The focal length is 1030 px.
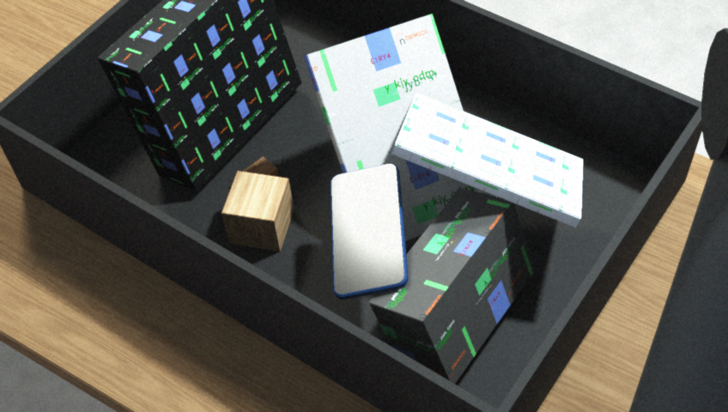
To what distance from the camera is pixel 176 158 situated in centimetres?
107.3

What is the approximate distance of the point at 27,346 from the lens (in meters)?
1.02

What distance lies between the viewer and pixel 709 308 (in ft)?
1.85

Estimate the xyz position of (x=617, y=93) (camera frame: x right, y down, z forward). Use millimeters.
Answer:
(260, -115, 1059)

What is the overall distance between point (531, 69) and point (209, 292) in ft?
1.37

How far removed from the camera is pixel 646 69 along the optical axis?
2284 millimetres

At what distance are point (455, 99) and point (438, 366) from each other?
0.29 metres

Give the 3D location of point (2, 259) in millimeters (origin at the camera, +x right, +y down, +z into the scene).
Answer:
(-379, 56, 1082)

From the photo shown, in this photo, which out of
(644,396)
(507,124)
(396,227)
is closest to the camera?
(644,396)

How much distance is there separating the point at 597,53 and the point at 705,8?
0.30 metres

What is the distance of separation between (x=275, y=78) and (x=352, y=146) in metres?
0.17

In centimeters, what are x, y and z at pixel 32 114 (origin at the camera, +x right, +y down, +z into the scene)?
(-34.9, -9.6, 108.7)

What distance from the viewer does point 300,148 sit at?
1.15 meters

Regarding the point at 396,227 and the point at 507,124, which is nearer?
the point at 396,227

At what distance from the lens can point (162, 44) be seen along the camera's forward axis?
100.8 cm

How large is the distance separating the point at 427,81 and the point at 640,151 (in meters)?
0.24

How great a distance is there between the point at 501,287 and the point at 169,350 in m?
0.33

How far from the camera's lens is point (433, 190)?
3.470ft

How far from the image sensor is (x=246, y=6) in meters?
1.08

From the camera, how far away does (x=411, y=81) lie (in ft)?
3.44

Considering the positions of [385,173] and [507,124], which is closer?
[385,173]

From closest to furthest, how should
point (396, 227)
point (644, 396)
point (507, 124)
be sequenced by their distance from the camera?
point (644, 396), point (396, 227), point (507, 124)

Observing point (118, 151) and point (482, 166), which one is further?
point (118, 151)
